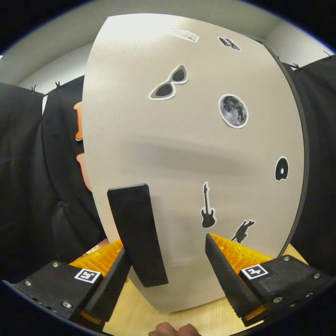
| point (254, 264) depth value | 0.07 meters. |
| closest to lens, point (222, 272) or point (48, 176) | Point (222, 272). |
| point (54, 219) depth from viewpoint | 0.78 meters. |
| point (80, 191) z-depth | 0.82 meters. |
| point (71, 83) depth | 0.77 meters. |
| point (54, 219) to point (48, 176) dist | 0.33 meters. |
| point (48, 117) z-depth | 0.77 meters. |
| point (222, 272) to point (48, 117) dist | 1.23 meters. |
